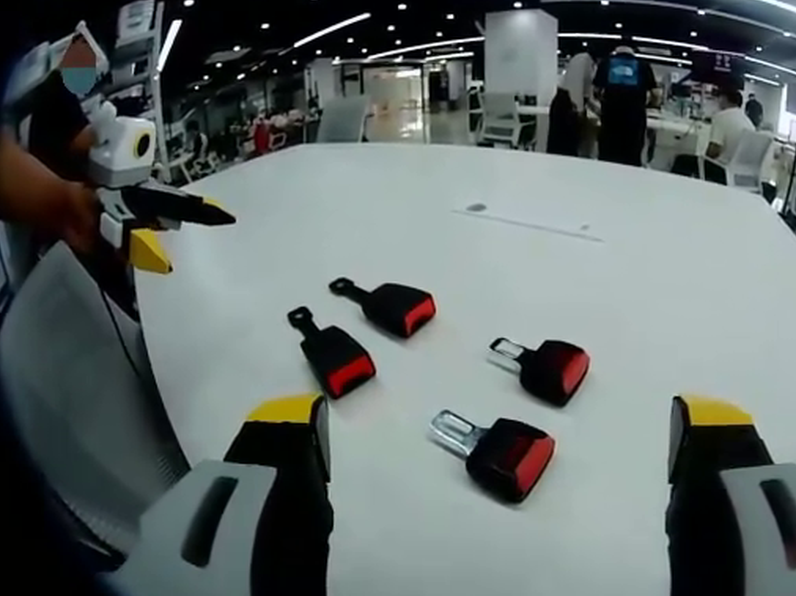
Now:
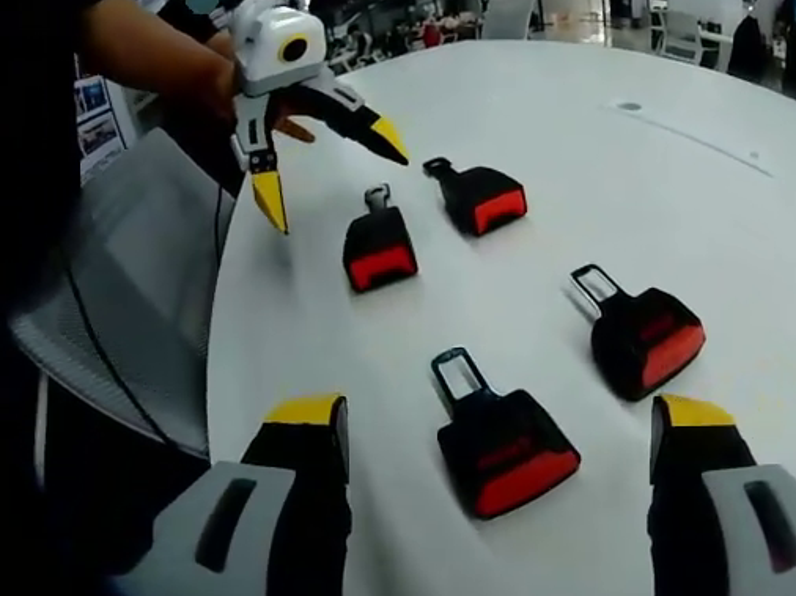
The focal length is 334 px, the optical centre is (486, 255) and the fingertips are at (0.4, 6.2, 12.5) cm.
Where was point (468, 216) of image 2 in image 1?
[398, 323]
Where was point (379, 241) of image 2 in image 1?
[343, 355]
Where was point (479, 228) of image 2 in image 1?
[407, 331]
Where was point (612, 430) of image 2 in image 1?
[558, 425]
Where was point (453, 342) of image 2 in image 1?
[437, 409]
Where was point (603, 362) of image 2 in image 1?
[534, 391]
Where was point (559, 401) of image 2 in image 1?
[524, 417]
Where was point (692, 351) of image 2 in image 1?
[584, 368]
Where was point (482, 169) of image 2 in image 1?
[389, 285]
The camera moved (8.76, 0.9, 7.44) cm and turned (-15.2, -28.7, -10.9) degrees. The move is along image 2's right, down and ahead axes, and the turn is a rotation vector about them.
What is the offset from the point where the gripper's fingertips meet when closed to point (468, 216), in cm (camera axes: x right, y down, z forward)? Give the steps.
In image 1: (398, 323)
Lens distortion: small
With the camera's turn undone = (398, 323) rotated by (15.2, 28.7, 10.9) degrees = (566, 231)
Parallax in x = 566 − 468 = 98 px
Pixels from centre = 566 − 486 = 80 px
Depth = (focal length × move right − pixels from centre × move ahead) / parallax = (334 × 8.76 − 80 × 7.44) / 98 = (2925.84 − 595.2) / 98 = 2330.64 / 98 = 23.8 cm
Right of the camera = (x − centre x) × depth / focal length = (468 − 486) × 23.8 / 334 = -1.3 cm
Down from the camera = (y − centre y) × depth / focal length = (216 − 255) × 23.8 / 334 = -2.8 cm
Offset = (right, down, depth) − fingertips = (-1.3, -2.8, 23.8) − (0.4, 6.2, 12.5) = (-1.7, -9.0, 11.3) cm
Between the fingers? no
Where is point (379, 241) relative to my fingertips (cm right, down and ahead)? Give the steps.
In image 1: (343, 355)
Lens distortion: too large to triangulate
Depth ≈ 22.7 cm
Right of the camera ≈ -7.5 cm
Down from the camera ≈ -1.0 cm
Offset = (right, down, depth) − fingertips = (-7.5, -1.0, 22.7) − (0.4, 6.2, 12.5) = (-7.9, -7.2, 10.2) cm
Between the fingers? no
